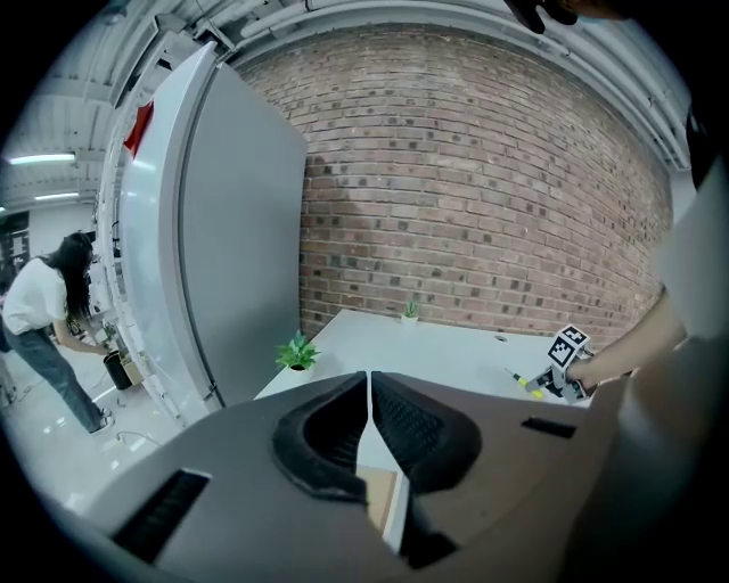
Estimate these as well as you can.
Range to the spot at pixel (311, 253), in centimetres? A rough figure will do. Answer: The spot at pixel (311, 253) sits about 78 centimetres away.
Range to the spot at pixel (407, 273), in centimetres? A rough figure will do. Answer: The spot at pixel (407, 273) sits about 72 centimetres away.
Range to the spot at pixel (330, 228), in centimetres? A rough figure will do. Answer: The spot at pixel (330, 228) sits about 73 centimetres away.
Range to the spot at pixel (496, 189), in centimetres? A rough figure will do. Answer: The spot at pixel (496, 189) sits about 55 centimetres away.
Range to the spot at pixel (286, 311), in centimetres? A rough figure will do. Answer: The spot at pixel (286, 311) sits about 68 centimetres away.
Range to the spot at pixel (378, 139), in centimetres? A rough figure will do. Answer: The spot at pixel (378, 139) sits about 59 centimetres away.
